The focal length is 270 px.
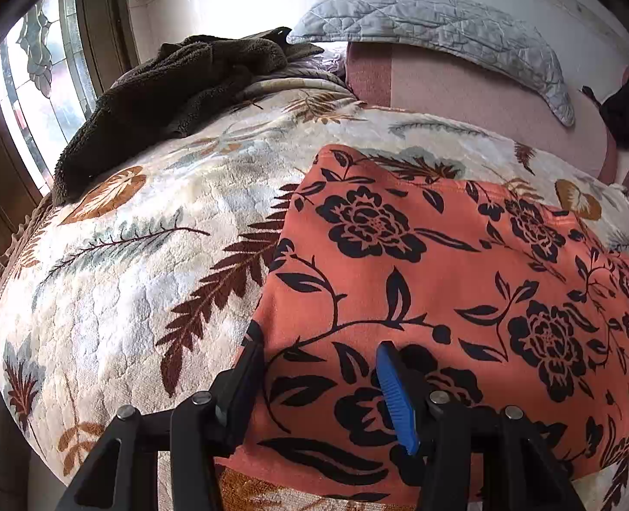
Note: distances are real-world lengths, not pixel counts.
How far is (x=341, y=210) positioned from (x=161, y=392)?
0.569 ft

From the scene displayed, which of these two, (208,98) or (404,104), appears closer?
(208,98)

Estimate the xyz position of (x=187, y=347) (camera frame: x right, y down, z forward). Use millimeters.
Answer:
(-80, 56, 146)

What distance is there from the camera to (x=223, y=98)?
421 millimetres

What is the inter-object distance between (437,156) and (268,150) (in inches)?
8.66

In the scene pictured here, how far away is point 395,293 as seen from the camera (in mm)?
140

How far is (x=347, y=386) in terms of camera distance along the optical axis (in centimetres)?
10.6

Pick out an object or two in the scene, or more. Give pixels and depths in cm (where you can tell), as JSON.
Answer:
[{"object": "pink headboard", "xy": [470, 99], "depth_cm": 42.6}, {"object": "grey quilted pillow", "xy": [440, 30]}, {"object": "stained-glass window", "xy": [38, 90]}, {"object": "leaf-patterned bedspread", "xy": [138, 263], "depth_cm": 19.3}]

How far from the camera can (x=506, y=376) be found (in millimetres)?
101

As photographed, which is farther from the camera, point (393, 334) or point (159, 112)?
point (159, 112)

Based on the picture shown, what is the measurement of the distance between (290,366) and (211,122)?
0.446 m

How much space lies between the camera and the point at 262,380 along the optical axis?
0.104 m

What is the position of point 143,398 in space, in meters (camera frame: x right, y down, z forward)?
(-0.107, 0.085, 0.121)

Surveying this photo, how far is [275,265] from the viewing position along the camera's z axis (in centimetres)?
15.5

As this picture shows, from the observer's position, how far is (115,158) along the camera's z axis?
1.106ft

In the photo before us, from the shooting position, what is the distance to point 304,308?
5.27 inches

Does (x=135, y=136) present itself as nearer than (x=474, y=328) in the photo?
No

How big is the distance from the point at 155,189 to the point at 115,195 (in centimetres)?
7.7
